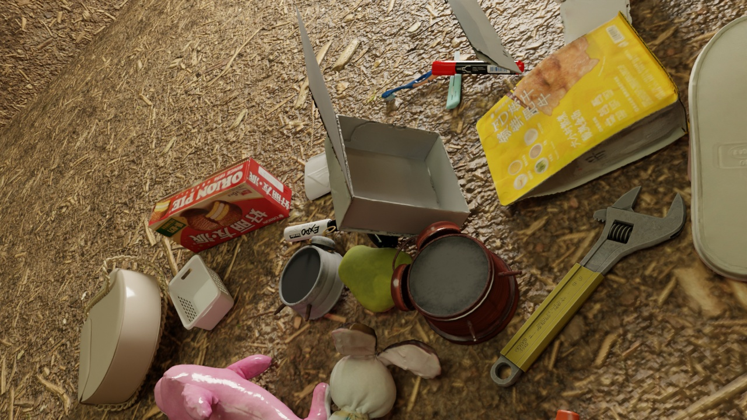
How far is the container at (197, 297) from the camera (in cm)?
89.5
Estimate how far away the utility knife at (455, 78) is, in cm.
84.9
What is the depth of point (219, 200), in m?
0.912
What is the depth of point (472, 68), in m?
0.804
